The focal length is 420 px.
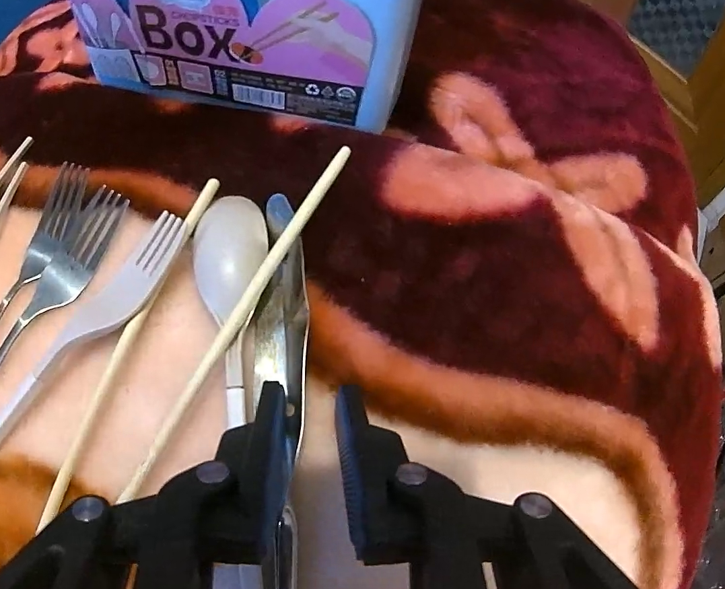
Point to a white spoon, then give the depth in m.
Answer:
(231,261), 0.138 m

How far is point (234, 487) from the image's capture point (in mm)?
72

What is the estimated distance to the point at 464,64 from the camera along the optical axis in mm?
216

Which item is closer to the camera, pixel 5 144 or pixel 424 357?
pixel 424 357

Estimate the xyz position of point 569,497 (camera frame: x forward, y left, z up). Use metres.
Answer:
(0.120, -0.076, -0.070)

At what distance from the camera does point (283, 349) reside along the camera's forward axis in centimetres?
13.2

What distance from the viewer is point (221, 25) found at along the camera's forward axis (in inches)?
5.48

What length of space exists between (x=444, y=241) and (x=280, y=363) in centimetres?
7.7

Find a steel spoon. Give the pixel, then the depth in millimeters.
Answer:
(282, 295), 138 millimeters

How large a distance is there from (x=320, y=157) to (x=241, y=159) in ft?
0.112

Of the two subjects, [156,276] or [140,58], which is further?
[140,58]

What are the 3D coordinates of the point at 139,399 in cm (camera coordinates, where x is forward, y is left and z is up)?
(12.1, 7.4, -3.6)

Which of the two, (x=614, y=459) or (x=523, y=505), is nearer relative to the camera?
(x=523, y=505)

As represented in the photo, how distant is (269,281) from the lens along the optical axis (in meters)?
0.139

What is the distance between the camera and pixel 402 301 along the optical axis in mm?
146

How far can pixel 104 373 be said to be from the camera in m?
0.121

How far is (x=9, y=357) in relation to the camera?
11.8cm

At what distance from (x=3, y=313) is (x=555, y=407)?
22.3 cm

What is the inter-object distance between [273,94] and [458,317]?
0.129 meters
